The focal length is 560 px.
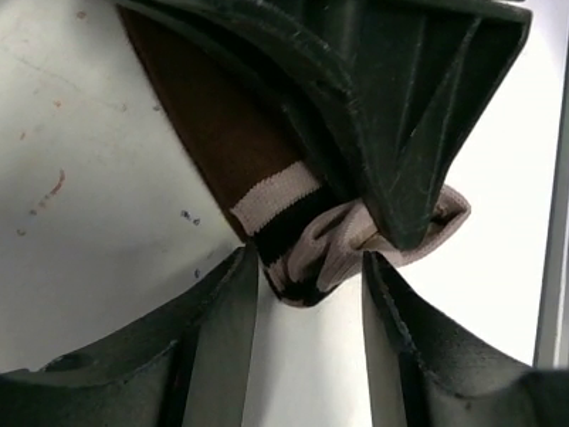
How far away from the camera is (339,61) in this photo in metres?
0.111

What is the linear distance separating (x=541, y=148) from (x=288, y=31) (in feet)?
0.835

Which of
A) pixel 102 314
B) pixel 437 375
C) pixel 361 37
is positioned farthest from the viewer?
pixel 102 314

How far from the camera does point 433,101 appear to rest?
0.475ft

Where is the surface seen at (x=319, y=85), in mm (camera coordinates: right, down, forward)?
(8, -28, 122)

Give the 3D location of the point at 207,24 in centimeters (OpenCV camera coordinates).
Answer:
(-1.7, -4.3, 12.6)

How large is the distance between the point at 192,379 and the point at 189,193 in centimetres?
8.6

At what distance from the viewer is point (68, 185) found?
0.145 metres

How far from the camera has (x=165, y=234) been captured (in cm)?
15.8

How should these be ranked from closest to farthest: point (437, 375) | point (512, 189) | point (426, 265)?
point (437, 375), point (426, 265), point (512, 189)

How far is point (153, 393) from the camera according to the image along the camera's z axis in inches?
2.72

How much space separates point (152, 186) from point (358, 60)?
0.070 metres

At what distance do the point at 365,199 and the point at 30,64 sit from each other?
96 mm

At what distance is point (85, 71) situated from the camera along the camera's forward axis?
15.4cm

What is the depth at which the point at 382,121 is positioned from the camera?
139mm

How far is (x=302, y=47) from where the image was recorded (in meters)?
0.103

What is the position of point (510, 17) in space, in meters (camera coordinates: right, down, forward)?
(0.057, -0.050, 0.135)

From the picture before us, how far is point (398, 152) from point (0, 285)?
0.335 feet

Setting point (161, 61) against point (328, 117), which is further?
point (161, 61)

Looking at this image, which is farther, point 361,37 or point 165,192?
point 165,192

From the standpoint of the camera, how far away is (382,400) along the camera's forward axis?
9.5 centimetres

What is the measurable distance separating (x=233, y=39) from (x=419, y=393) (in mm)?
97

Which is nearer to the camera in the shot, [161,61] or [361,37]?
[361,37]
